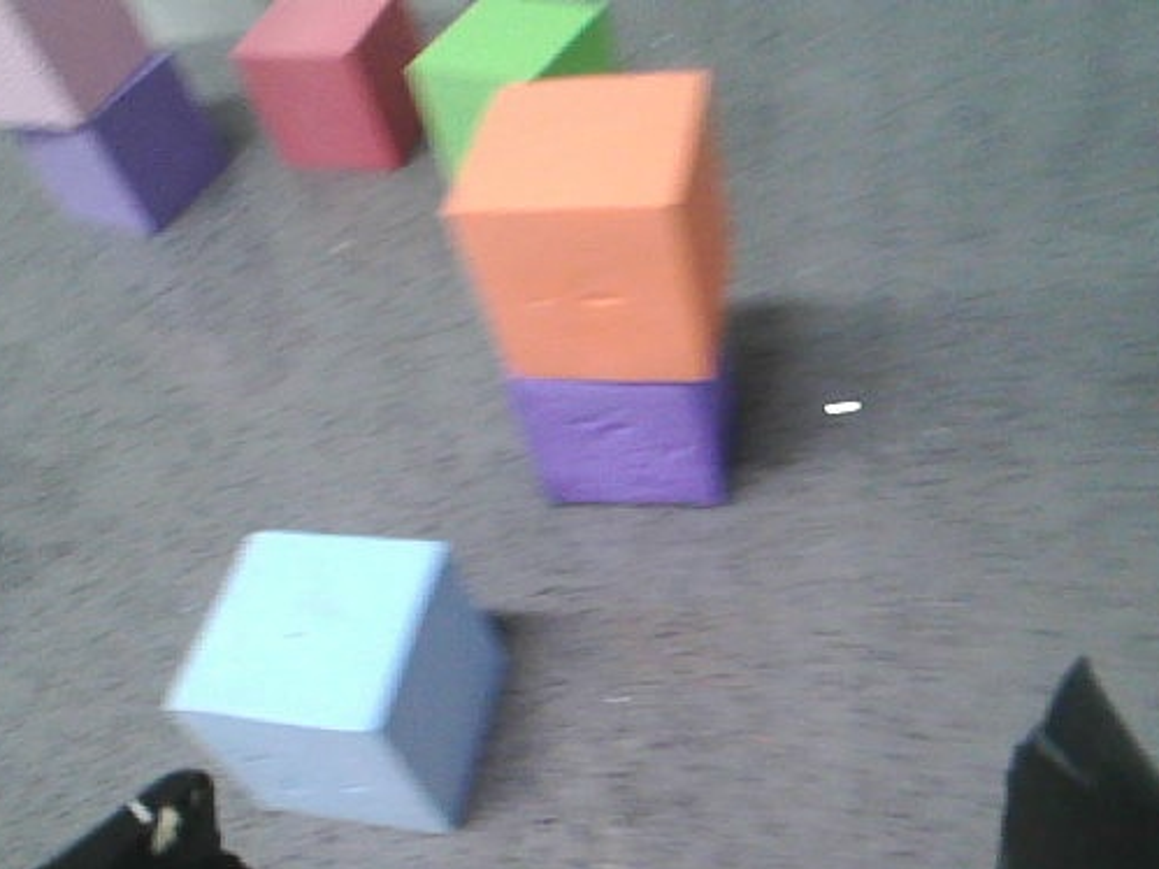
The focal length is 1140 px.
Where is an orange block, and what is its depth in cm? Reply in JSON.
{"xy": [586, 207], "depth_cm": 28.9}
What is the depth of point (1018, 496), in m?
0.356
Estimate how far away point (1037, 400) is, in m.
0.379
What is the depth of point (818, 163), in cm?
48.0
